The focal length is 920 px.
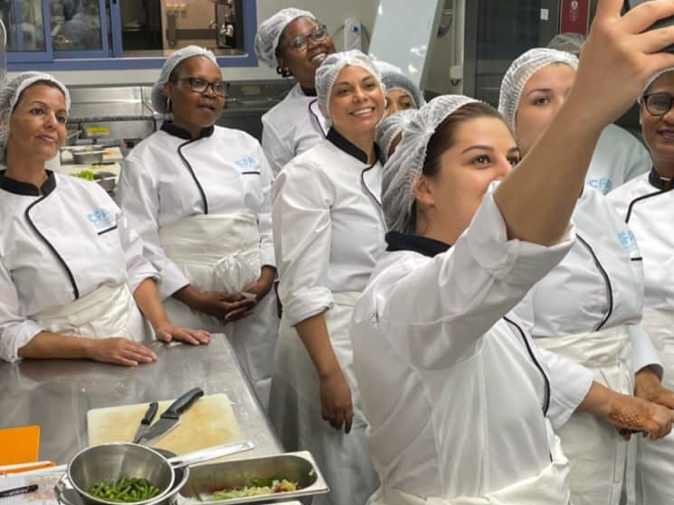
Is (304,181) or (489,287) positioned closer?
(489,287)

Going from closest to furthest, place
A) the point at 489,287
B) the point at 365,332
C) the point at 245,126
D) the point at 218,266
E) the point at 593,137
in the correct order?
the point at 593,137 → the point at 489,287 → the point at 365,332 → the point at 218,266 → the point at 245,126

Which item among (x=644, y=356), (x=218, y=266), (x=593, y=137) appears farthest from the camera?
(x=218, y=266)

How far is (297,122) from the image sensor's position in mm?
3749

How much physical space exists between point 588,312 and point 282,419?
1.10 meters

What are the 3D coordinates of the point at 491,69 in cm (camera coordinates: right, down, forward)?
(55, -65, 327)

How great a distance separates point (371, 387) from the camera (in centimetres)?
146

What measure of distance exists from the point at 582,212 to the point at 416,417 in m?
0.74

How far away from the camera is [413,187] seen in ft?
4.92

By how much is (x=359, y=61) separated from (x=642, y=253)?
40.7 inches

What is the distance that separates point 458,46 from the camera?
5.42m

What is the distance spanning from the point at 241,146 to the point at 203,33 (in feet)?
26.2

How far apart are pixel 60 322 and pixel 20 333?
10 centimetres

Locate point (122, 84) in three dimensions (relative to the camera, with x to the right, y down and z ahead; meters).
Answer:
(-1.51, -1.18, 6.60)

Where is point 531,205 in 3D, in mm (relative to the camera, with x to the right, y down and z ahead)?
(189, -46, 889)

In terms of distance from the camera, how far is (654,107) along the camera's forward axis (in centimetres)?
208

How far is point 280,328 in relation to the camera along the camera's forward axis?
8.90 feet

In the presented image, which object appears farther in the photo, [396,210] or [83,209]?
[83,209]

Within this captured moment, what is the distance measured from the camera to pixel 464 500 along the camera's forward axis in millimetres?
1450

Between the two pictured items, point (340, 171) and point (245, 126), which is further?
point (245, 126)

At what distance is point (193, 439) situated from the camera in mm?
1837

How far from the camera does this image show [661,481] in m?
2.09

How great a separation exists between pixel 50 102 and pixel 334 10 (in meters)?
5.36
